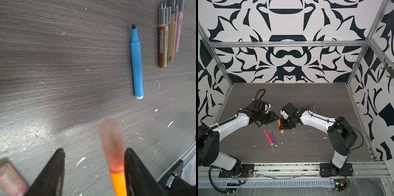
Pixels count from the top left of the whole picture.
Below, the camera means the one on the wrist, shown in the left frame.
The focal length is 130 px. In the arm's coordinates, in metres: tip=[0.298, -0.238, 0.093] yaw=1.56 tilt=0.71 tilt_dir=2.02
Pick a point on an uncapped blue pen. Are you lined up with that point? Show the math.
Uncapped blue pen: at (136, 65)
Where the gripper would land if lowered vertically: (49, 116)
Offset right in the picture ≈ 0.147 m
Offset up in the picture ≈ 0.051 m
Picture right, in the arm's axes = (cos(yaw), sin(yaw)) = (cos(1.56), sin(1.56)) = (0.011, 1.000)
Picture up, in the arm's axes = (-sin(yaw), cos(yaw)) = (-1.000, 0.011)
Move = offset right · picture right + offset up · picture up = 0.147 · (0.011, 1.000) + 0.051 · (-1.000, 0.011) = (-0.049, 0.148) m
New position = tip + move = (0.298, -0.238) + (-0.049, 0.148) = (0.249, -0.090) m
Distance to move = √((-0.049)² + 0.148²) = 0.156 m
Lined up (within 0.02 m)? 0.156 ≥ 0.02, so no
